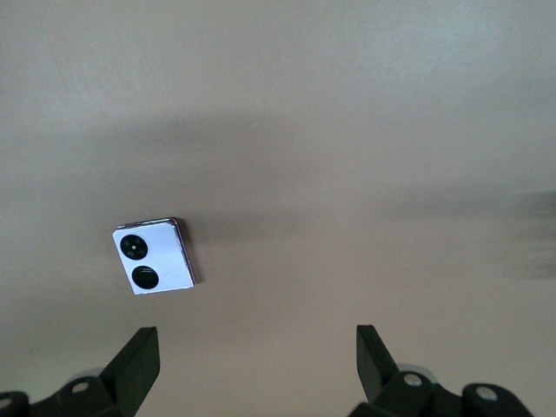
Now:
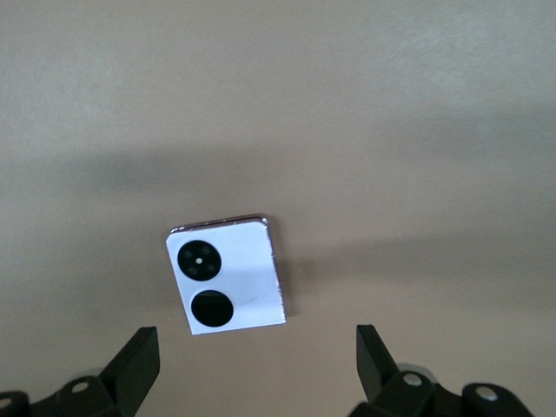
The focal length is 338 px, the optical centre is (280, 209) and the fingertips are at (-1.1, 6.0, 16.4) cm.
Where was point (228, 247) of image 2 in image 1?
[151, 239]
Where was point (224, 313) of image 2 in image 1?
[153, 280]
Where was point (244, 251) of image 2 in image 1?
[161, 242]
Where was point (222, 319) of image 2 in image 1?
[153, 284]
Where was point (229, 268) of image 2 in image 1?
[153, 252]
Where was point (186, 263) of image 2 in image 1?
[126, 249]
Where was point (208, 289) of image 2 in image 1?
[141, 265]
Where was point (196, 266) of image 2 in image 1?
[132, 250]
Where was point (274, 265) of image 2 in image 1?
[182, 250]
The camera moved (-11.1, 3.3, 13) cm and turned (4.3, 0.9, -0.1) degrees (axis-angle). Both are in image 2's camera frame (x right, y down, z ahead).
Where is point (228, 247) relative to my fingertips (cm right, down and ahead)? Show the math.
Match in image 1: (151, 239)
Lens distortion: small
Corrected for the turn = (151, 239) rotated by (-4.3, -0.9, 0.1) degrees = (144, 265)
Disparity in x = 144 - 228 = -84 px
Pixels from centre = 144 - 280 = -136 px
Depth = (focal length * move right - pixels from centre * move ahead) / disparity = (338 * (-11.1) - (-136) * 13) / (-84) = (-3751.8 - (-1768)) / (-84) = -1983.8 / (-84) = 23.6 cm
Right of the camera = (x - centre x) * depth / focal length = (228 - 280) * 23.6 / 338 = -3.6 cm
Down from the camera = (y - centre y) * depth / focal length = (247 - 209) * 23.6 / 338 = 2.7 cm
Offset = (right, down, depth) - fingertips = (-3.6, 2.7, 23.6) - (-1.1, 6.0, 16.4) = (-2.5, -3.3, 7.2) cm
Between the fingers? no
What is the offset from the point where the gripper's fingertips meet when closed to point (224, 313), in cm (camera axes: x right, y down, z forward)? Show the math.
Match in image 1: (153, 280)
Lens distortion: small
Corrected for the turn = (153, 280) rotated by (-4.3, -0.9, 0.1) degrees = (144, 307)
Disparity in x = 144 - 224 = -80 px
Pixels from centre = 144 - 280 = -136 px
Depth = (focal length * move right - pixels from centre * move ahead) / disparity = (338 * (-11.1) - (-136) * 13) / (-80) = (-3751.8 - (-1768)) / (-80) = -1983.8 / (-80) = 24.8 cm
Right of the camera = (x - centre x) * depth / focal length = (224 - 280) * 24.8 / 338 = -4.1 cm
Down from the camera = (y - centre y) * depth / focal length = (313 - 209) * 24.8 / 338 = 7.6 cm
Offset = (right, down, depth) - fingertips = (-4.1, 7.6, 24.8) - (-1.1, 6.0, 16.4) = (-3.0, 1.6, 8.4) cm
Between the fingers? no
